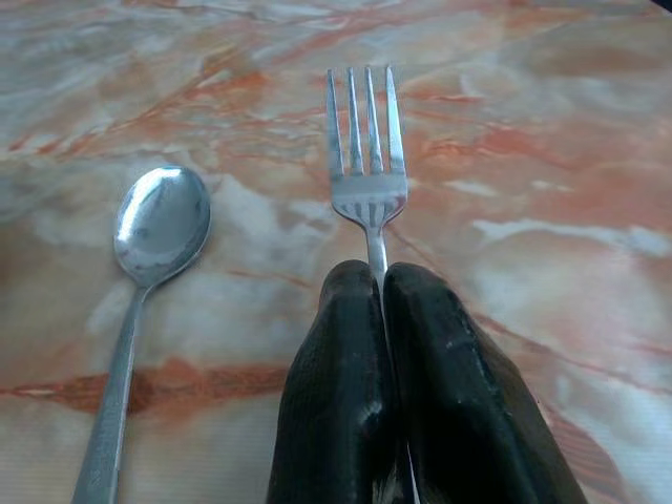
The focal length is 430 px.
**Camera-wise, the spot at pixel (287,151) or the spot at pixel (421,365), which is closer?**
The spot at pixel (421,365) is nearer the lens.

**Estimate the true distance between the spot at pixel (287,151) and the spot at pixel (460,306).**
It's about 17.3 centimetres.

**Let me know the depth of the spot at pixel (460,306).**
Maybe 7.5 centimetres.

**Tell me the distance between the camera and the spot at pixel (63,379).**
The depth is 14.4 centimetres.

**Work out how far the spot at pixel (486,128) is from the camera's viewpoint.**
22.5 centimetres, roughly.

